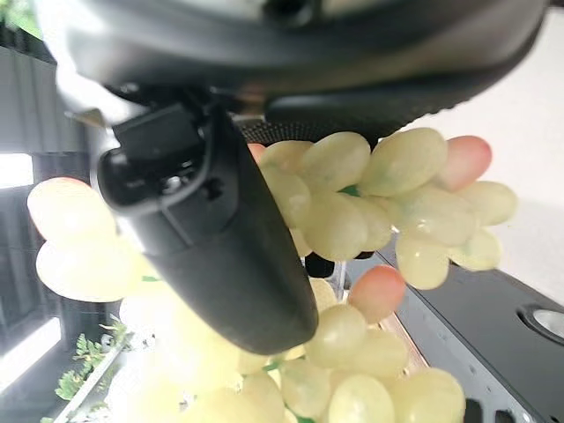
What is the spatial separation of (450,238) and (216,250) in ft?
0.276

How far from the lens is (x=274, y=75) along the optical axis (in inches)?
2.15

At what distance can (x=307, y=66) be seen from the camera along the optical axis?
0.052m

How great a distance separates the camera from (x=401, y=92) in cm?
6.3

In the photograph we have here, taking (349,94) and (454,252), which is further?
(454,252)

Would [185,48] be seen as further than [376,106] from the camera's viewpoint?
No

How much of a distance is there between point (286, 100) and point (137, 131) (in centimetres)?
3.4

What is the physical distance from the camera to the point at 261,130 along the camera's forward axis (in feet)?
0.308

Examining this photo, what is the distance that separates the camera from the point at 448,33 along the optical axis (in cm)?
4.9

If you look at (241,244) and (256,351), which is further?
(256,351)

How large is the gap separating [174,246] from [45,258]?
0.061m

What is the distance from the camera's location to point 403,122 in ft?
0.275

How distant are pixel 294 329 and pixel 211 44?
0.254ft

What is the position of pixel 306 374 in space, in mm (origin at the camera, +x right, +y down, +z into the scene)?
(9, 58, 99)

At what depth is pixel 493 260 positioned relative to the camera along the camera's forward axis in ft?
0.369

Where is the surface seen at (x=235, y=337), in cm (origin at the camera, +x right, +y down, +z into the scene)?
(-1.3, 3.4, 7.6)

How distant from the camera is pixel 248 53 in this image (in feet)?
0.153

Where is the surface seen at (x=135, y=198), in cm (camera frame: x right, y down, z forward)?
(-2.9, -0.4, 5.3)

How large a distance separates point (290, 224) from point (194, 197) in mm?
39

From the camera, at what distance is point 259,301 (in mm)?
71

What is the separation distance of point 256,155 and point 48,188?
2.82 inches

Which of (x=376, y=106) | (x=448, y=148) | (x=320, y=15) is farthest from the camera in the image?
(x=448, y=148)

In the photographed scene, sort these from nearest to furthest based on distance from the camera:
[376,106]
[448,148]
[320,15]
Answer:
[320,15], [376,106], [448,148]
